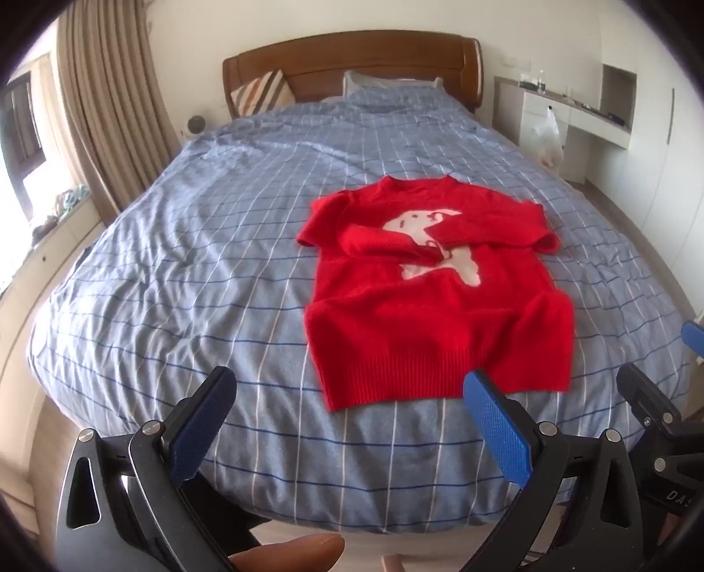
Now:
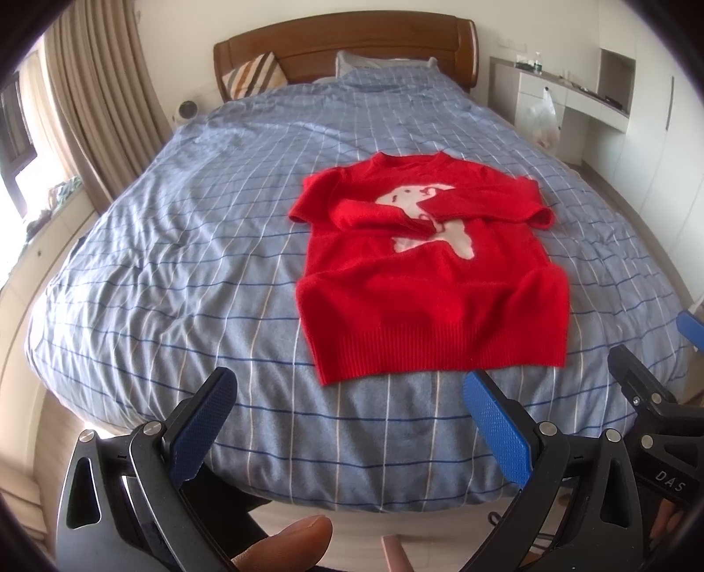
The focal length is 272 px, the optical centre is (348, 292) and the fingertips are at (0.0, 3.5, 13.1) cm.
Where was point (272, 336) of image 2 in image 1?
[280, 361]
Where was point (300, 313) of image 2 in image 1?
[308, 339]
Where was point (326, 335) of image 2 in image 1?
[334, 362]
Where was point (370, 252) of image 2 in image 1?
[378, 279]
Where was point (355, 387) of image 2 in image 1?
[362, 413]
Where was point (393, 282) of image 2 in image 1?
[401, 309]
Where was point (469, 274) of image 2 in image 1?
[476, 301]
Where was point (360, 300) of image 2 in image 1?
[368, 327]
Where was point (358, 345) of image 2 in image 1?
[366, 372]
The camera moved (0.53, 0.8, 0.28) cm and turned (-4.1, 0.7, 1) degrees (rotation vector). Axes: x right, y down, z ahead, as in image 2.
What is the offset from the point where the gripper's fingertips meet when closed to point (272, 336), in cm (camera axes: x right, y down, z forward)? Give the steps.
In image 1: (280, 361)
Lens distortion: small
Corrected for the turn = (280, 361) rotated by (4.1, -0.7, -1) degrees = (279, 342)
Shift in x = 279 - 272 = 7 px, too small to triangulate
Depth ≈ 27.6 cm
Right of the camera ≈ -8.0 cm
Down from the camera ≈ 4.6 cm
Offset = (right, down, depth) - fingertips = (-8.0, 4.6, 27.6) - (0.0, 3.5, 13.1) = (-8.0, 1.1, 14.5) cm
Between the fingers? no
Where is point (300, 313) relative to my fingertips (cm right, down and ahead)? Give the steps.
In image 1: (308, 339)
Lens distortion: small
Corrected for the turn = (308, 339) rotated by (4.1, -0.7, -1) degrees = (306, 320)
Shift in y = 320 - 313 = 7 px, too small to triangulate
Depth ≈ 26.3 cm
Right of the camera = (x - centre x) · depth / focal length = (300 - 348) · 26.3 / 272 = -4.6 cm
Down from the camera = (y - centre y) · depth / focal length = (313 - 292) · 26.3 / 272 = 2.0 cm
Offset = (right, down, depth) - fingertips = (-4.6, 2.0, 26.3) - (0.0, 3.5, 13.1) = (-4.6, -1.5, 13.2) cm
Between the fingers? no
